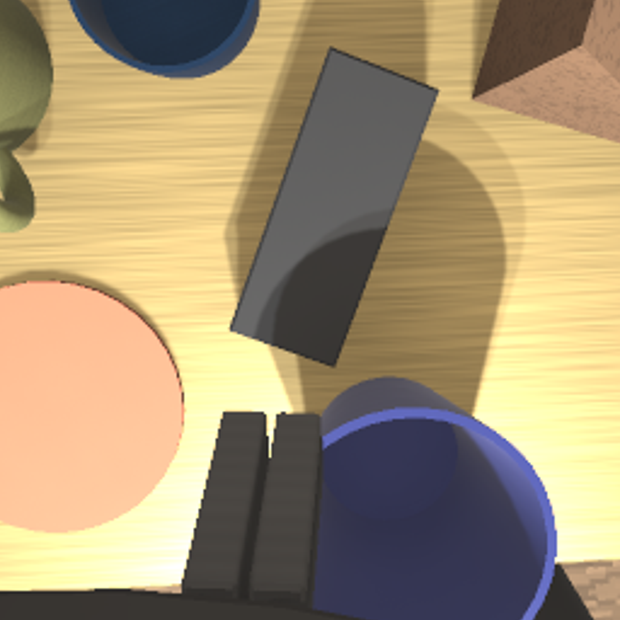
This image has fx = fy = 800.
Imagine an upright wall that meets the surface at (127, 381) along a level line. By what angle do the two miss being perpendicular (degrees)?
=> 0
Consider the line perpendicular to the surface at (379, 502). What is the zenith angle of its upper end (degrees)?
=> 0
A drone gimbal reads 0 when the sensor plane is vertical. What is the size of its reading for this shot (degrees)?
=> 80
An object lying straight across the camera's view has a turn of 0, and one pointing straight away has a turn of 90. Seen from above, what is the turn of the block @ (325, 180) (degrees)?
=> 70
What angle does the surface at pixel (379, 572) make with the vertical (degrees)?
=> 9
